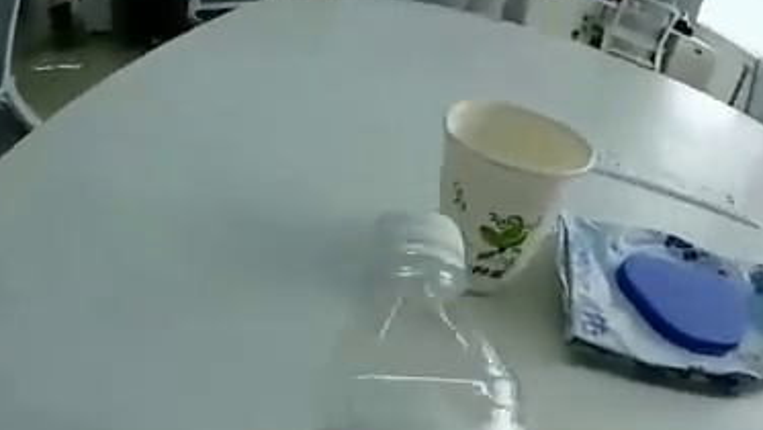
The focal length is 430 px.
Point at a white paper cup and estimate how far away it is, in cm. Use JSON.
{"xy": [508, 191], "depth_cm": 17.6}
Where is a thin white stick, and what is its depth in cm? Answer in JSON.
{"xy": [674, 191], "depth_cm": 36.6}
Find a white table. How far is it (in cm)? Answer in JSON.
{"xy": [121, 265], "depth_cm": 19.2}
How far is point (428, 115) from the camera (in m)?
0.369
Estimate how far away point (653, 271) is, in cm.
24.6
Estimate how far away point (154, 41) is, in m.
2.490
